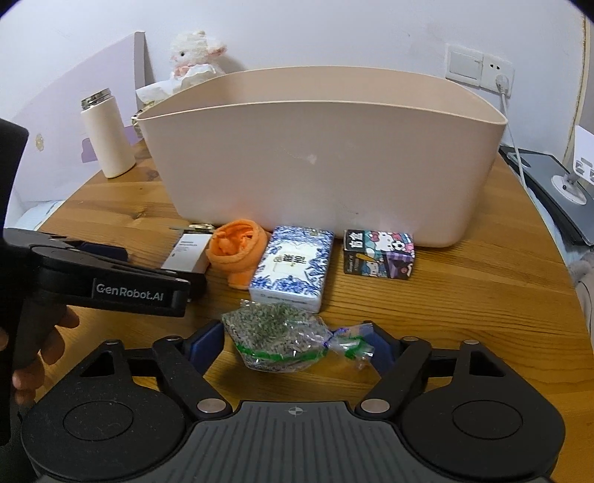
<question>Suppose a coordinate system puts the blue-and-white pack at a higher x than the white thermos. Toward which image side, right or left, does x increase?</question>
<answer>right</answer>
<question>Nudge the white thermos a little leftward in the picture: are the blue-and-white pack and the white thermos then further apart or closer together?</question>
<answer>further apart</answer>
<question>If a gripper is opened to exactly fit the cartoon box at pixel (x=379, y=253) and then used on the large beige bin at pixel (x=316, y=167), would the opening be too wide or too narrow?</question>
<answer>too narrow</answer>
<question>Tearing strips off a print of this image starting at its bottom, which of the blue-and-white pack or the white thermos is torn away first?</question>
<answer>the blue-and-white pack</answer>
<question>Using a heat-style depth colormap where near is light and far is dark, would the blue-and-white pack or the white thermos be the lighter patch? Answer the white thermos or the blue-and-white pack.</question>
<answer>the blue-and-white pack</answer>
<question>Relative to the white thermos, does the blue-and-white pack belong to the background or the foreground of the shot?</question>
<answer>the foreground</answer>
